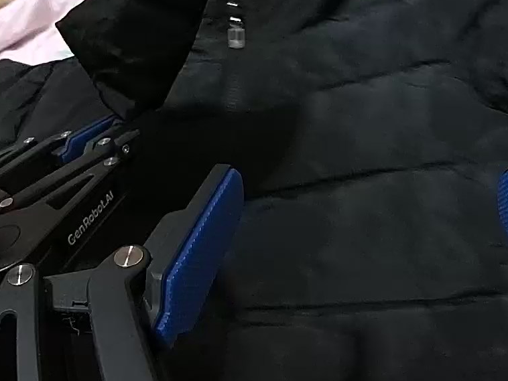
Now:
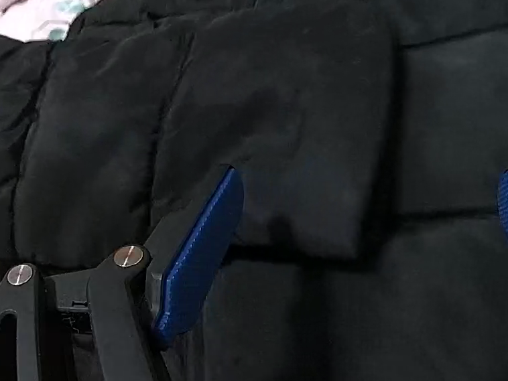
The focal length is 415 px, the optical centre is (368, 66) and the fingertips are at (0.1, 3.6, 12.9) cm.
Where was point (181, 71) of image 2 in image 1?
[181, 105]
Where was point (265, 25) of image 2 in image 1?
[251, 73]
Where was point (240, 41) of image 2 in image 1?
[232, 84]
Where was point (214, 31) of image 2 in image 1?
[212, 77]
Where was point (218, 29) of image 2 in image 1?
[215, 75]
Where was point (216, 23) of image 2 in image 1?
[213, 71]
